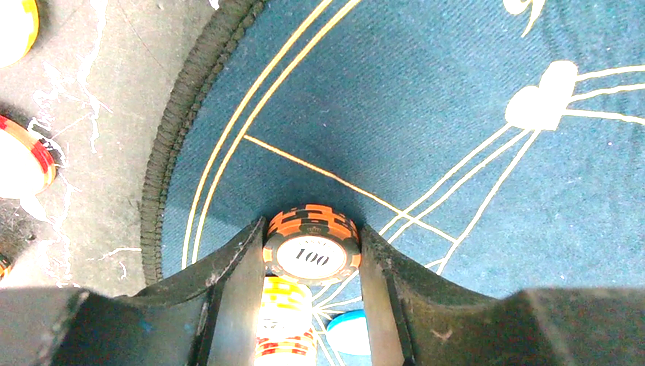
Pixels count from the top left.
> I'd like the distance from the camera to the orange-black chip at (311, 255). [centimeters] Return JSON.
{"result_cm": 13.2}
